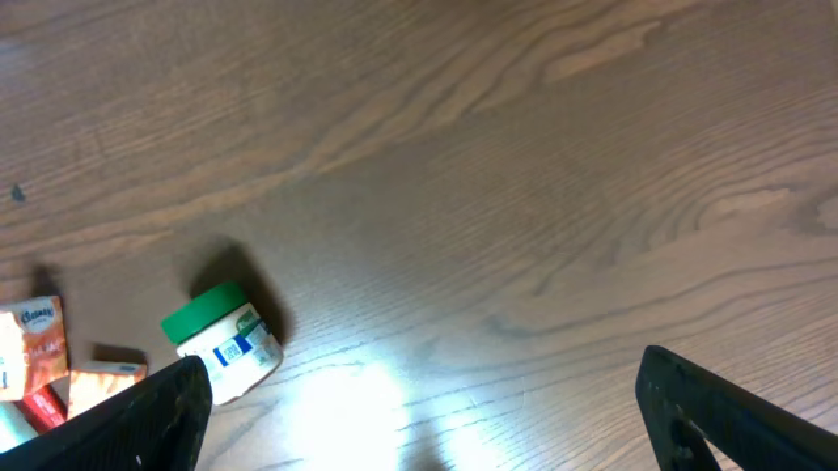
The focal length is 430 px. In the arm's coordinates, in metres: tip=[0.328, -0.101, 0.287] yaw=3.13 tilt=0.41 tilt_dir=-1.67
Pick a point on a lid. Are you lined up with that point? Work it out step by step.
Lid: pixel (223, 300)
Going straight down, the gripper lands at: (404, 264)
Error right in the image ≈ -0.146 m
Error up in the image ≈ -0.025 m
Image right, in the arm's axes = (cos(yaw), sin(yaw)) = (cos(3.13), sin(3.13)) = (-1.000, 0.012)
Image up, in the arm's axes = (-sin(yaw), cos(yaw)) = (-0.012, -1.000)
Move = error right × image right + error up × image up = -0.146 × (-1.000, 0.012) + (-0.025) × (-0.012, -1.000) = (0.146, 0.023) m
Target = tip + move = (0.328, -0.101) + (0.146, 0.023) = (0.474, -0.078) m
Length of the move = √(0.146² + 0.023²) = 0.148 m
Lined up (within 0.02 m)? 0.148 ≥ 0.02, so no
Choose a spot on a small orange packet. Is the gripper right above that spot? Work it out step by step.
Small orange packet: pixel (33, 342)
Going straight down, the gripper lands at: (404, 264)
Error right in the image ≈ -0.307 m
Error up in the image ≈ -0.063 m
Image right, in the arm's axes = (cos(yaw), sin(yaw)) = (cos(3.13), sin(3.13)) = (-1.000, 0.012)
Image up, in the arm's axes = (-sin(yaw), cos(yaw)) = (-0.012, -1.000)
Move = error right × image right + error up × image up = -0.307 × (-1.000, 0.012) + (-0.063) × (-0.012, -1.000) = (0.308, 0.059) m
Target = tip + move = (0.328, -0.101) + (0.308, 0.059) = (0.636, -0.042) m
Length of the move = √(0.308² + 0.059²) = 0.314 m
Lined up (within 0.02 m)? 0.314 ≥ 0.02, so no
